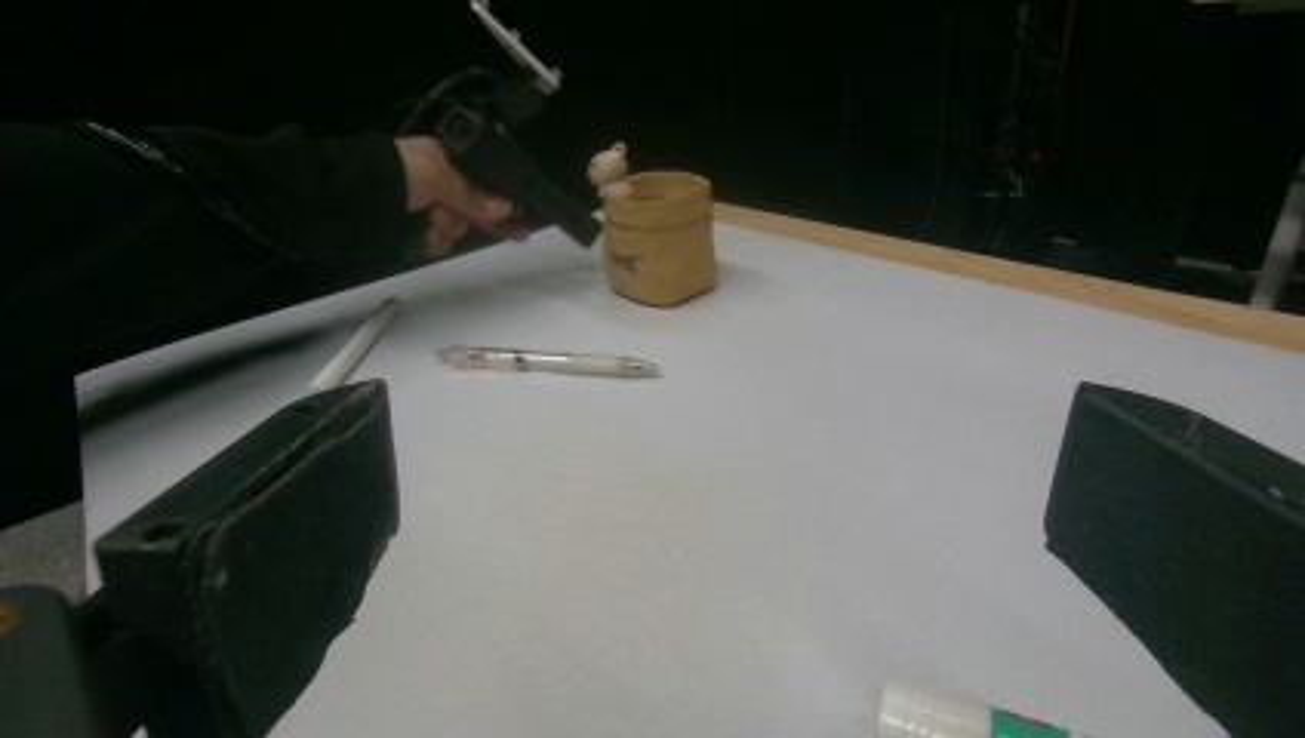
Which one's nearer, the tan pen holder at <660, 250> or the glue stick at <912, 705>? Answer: the glue stick
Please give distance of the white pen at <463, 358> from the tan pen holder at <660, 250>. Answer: 14.6cm
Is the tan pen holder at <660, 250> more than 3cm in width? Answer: yes
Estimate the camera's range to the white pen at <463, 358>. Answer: 42.0cm
